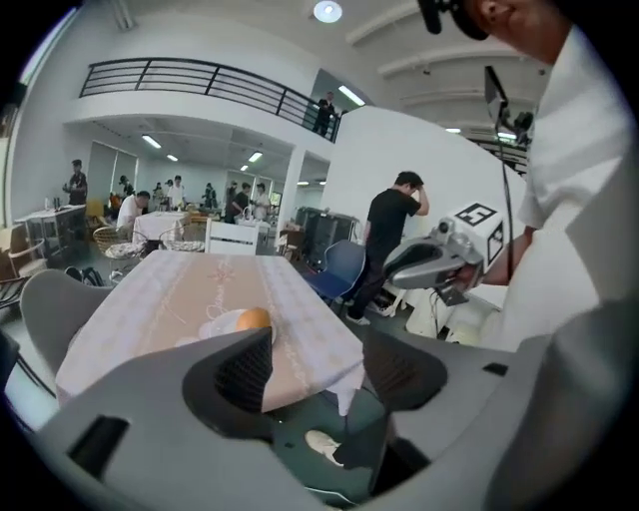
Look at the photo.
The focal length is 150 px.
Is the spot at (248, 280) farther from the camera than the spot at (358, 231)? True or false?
false
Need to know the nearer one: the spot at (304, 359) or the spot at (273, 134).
the spot at (304, 359)
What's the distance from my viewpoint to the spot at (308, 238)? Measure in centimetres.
about 286cm
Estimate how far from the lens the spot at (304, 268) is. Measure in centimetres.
about 265cm
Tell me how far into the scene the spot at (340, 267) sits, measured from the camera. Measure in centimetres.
about 159cm
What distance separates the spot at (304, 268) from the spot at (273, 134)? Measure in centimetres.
about 282cm
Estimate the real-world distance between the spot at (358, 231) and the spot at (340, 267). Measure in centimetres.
about 132cm
